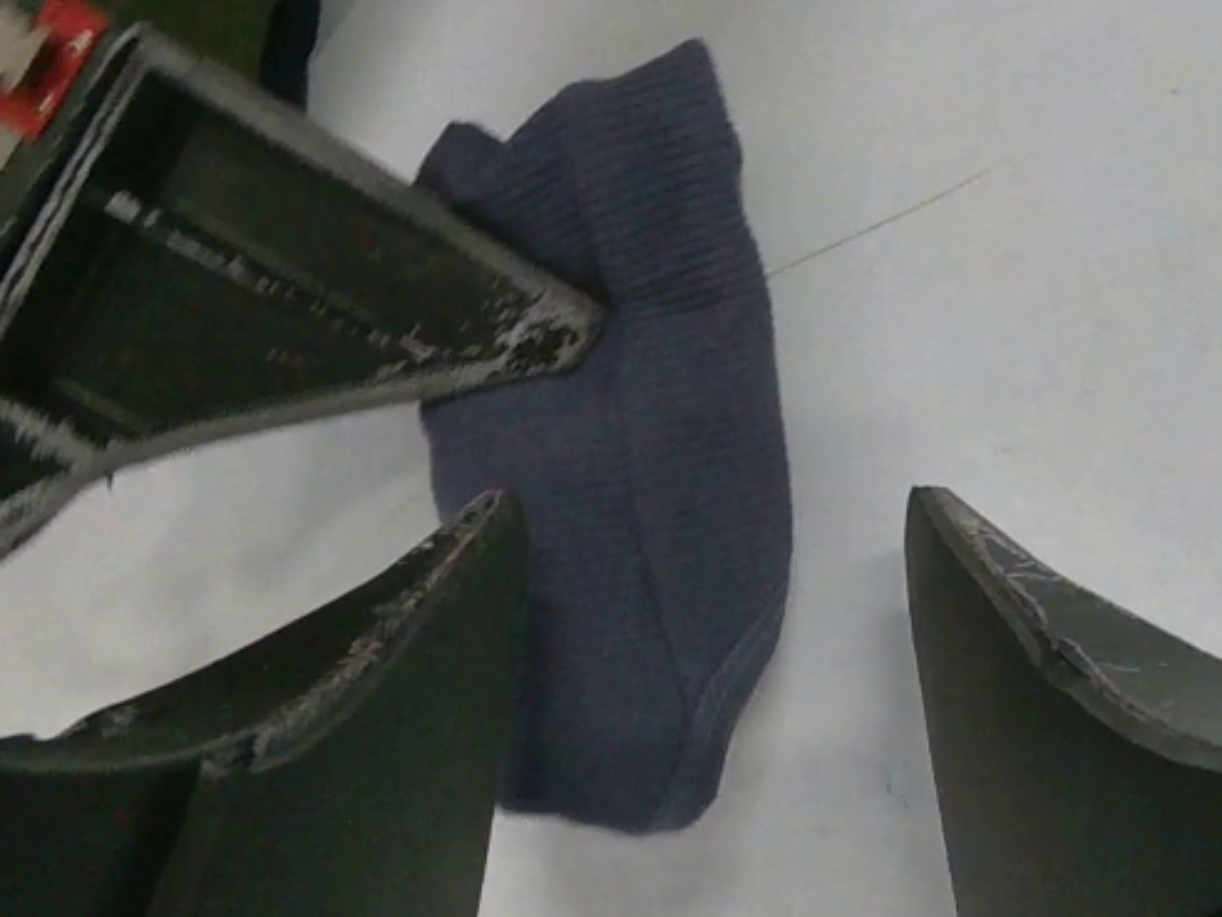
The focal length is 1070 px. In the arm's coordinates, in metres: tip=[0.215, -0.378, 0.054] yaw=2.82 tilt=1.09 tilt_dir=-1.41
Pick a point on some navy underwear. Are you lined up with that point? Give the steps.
Navy underwear: at (649, 453)
Where the gripper would land if lowered straight down: (874, 498)
Error right in the image ~ -0.026 m
Error up in the image ~ 0.008 m
Image right, in the arm's axes = (cos(yaw), sin(yaw)) = (cos(2.82), sin(2.82)) = (-0.949, 0.316)
Image up, in the arm's axes = (-sin(yaw), cos(yaw)) = (-0.316, -0.949)
Move = error right * image right + error up * image up = -0.026 * (-0.949, 0.316) + 0.008 * (-0.316, -0.949) = (0.022, -0.016) m
New position = tip + move = (0.215, -0.378) + (0.022, -0.016) = (0.237, -0.394) m
Length of the move = sqrt(0.022**2 + (-0.016)**2) = 0.027 m
Lined up (within 0.02 m)? 0.027 >= 0.02, so no
